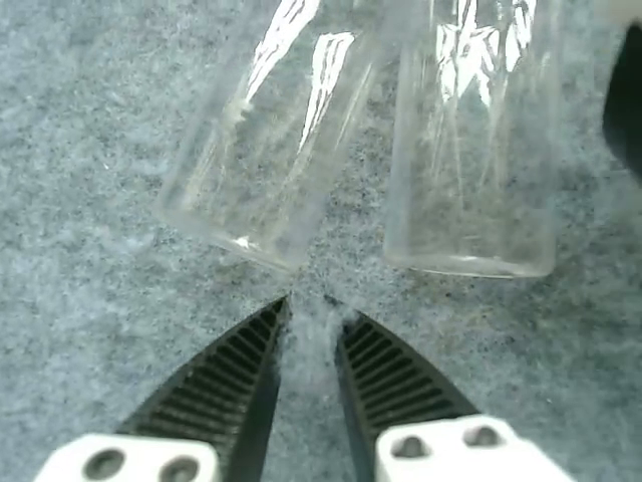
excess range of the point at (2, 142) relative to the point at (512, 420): 2.3 centimetres.
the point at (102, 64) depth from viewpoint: 15.1 centimetres.
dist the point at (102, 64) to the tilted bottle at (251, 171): 6.3 centimetres.
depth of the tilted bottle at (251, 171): 14.3 centimetres.
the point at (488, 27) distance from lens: 14.0 centimetres.
